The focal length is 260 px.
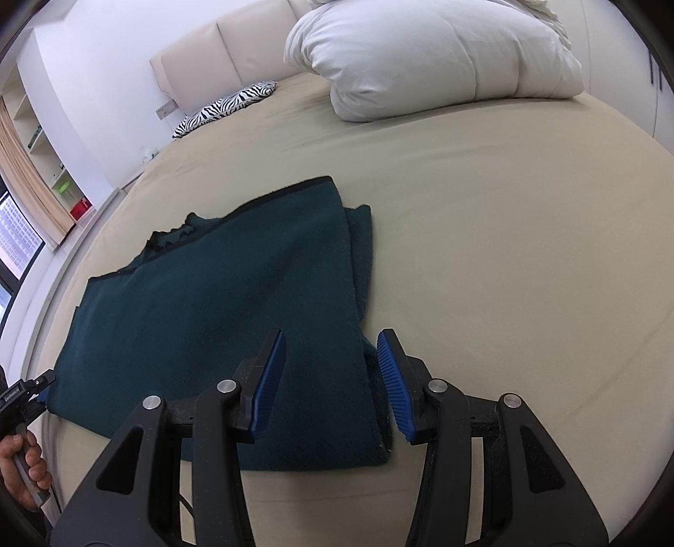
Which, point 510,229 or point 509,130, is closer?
point 510,229

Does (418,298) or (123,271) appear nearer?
(418,298)

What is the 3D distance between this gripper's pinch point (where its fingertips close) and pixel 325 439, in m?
0.064

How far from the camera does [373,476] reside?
116 mm

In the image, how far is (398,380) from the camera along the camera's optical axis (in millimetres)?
85

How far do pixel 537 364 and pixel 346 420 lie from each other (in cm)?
12.8

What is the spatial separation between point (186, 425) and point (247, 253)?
0.684ft

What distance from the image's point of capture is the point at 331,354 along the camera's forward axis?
16.5 cm

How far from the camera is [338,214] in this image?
0.823 ft

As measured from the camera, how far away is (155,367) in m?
0.199

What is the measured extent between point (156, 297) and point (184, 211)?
19.1 centimetres

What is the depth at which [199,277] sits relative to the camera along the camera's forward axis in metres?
0.253

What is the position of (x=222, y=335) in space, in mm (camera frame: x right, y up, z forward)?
(-92, -54, 204)

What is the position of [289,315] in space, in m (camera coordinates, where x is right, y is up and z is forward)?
(-0.032, -0.033, 0.196)

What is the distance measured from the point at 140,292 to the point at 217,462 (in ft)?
1.051

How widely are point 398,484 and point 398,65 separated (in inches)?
20.35

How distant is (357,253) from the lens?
0.220 meters

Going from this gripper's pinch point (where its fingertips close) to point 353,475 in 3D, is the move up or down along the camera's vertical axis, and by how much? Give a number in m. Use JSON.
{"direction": "down", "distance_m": 0.083}

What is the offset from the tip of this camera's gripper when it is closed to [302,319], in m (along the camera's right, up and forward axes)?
(-0.023, 0.002, 0.061)

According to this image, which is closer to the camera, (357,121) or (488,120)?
(488,120)

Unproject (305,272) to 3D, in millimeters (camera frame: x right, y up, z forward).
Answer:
(-22, -1, 218)

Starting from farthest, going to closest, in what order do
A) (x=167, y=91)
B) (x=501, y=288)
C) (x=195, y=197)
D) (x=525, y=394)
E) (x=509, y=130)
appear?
(x=167, y=91) > (x=195, y=197) > (x=509, y=130) > (x=501, y=288) > (x=525, y=394)

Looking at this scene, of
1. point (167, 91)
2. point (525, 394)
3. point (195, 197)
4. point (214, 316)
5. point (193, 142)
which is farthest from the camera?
point (167, 91)

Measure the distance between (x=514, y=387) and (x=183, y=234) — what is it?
1.331 ft

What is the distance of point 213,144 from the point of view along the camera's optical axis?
25.27 inches

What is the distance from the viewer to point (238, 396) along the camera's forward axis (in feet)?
0.246

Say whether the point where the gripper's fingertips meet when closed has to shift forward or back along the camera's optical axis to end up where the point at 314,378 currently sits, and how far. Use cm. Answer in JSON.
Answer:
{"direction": "forward", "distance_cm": 3.0}
